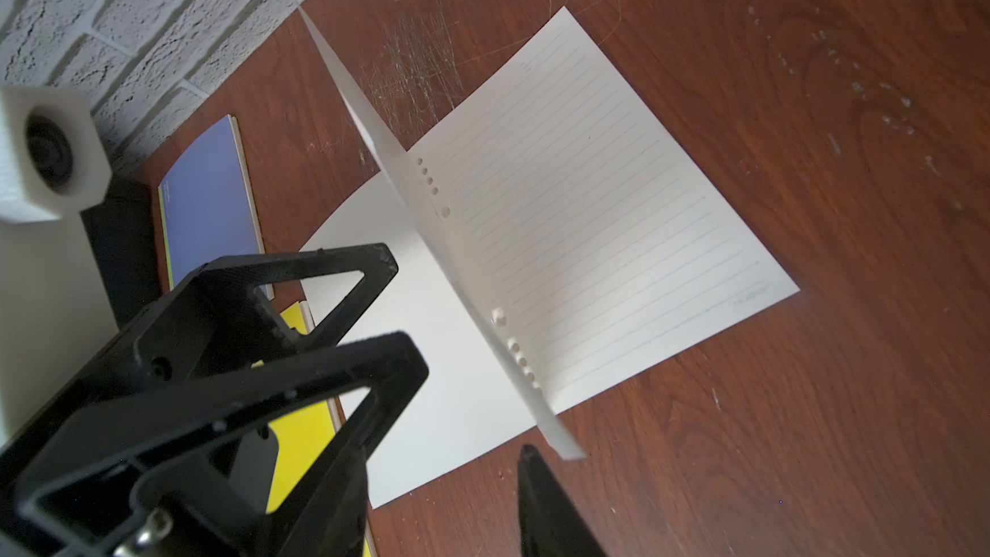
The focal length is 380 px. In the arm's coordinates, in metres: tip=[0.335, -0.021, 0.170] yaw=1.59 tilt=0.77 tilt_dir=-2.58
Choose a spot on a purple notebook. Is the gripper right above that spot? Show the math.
Purple notebook: pixel (207, 204)
Where the gripper would land: (567, 386)
Error right in the picture ≈ -0.376 m
Error up in the picture ≈ 0.155 m
Picture right, in the arm's axes = (cos(yaw), sin(yaw)) = (cos(1.59), sin(1.59)) = (-0.019, 1.000)
Picture up, in the arm's axes = (-sin(yaw), cos(yaw)) = (-1.000, -0.019)
Move = error right * picture right + error up * picture up = -0.376 * (-0.019, 1.000) + 0.155 * (-1.000, -0.019) = (-0.148, -0.379) m
New position = tip + move = (0.335, -0.021) + (-0.148, -0.379) = (0.187, -0.400) m
Length of the move = sqrt((-0.148)^2 + (-0.379)^2) = 0.407 m
Lined up (within 0.02 m)? 0.407 >= 0.02, so no
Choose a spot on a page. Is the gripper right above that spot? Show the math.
Page: pixel (625, 263)
Where the gripper would land: (567, 386)
Error right in the picture ≈ 0.037 m
Error up in the picture ≈ 0.068 m
Picture right, in the arm's axes = (cos(yaw), sin(yaw)) = (cos(1.59), sin(1.59)) = (-0.019, 1.000)
Picture up, in the arm's axes = (-sin(yaw), cos(yaw)) = (-1.000, -0.019)
Move = error right * picture right + error up * picture up = 0.037 * (-0.019, 1.000) + 0.068 * (-1.000, -0.019) = (-0.069, 0.036) m
New position = tip + move = (0.335, -0.021) + (-0.069, 0.036) = (0.266, 0.015) m
Length of the move = sqrt((-0.069)^2 + 0.036^2) = 0.078 m
Lined up (within 0.02 m)? 0.078 >= 0.02, so no
